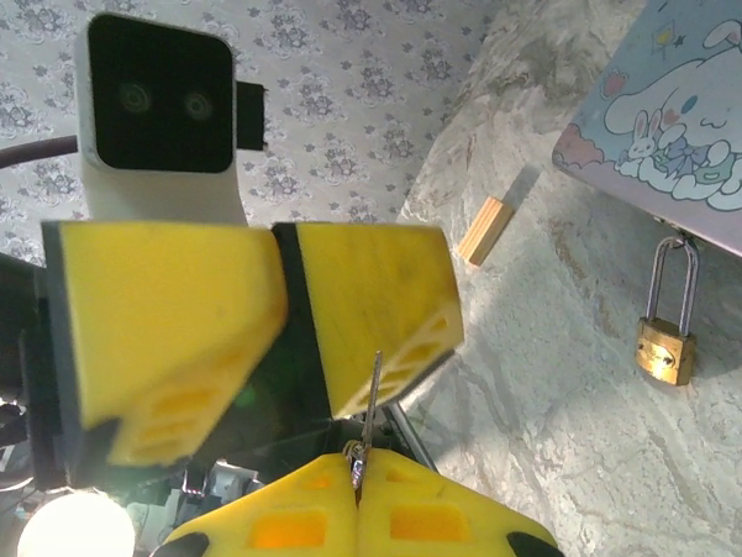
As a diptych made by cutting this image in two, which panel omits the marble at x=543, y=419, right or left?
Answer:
Left.
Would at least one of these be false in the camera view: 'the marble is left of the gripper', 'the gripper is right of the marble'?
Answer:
Yes.
